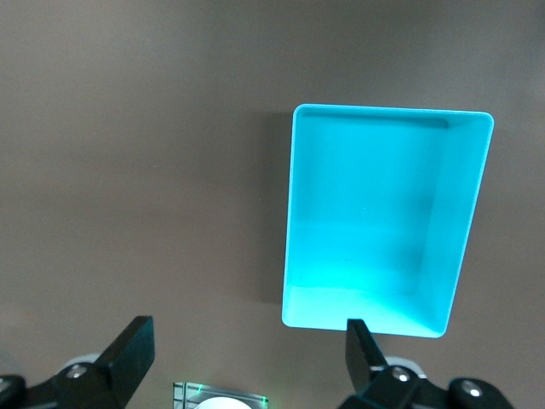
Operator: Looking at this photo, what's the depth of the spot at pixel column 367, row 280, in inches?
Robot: 22.3 inches
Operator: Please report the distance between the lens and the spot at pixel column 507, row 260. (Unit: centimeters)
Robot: 53.6 centimeters
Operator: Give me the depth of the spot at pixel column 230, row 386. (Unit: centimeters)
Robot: 64.4 centimeters
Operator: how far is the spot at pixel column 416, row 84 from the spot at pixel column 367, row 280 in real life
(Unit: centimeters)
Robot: 32.1 centimeters
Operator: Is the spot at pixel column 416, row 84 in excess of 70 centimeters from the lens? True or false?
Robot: false
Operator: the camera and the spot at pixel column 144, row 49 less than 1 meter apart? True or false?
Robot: true
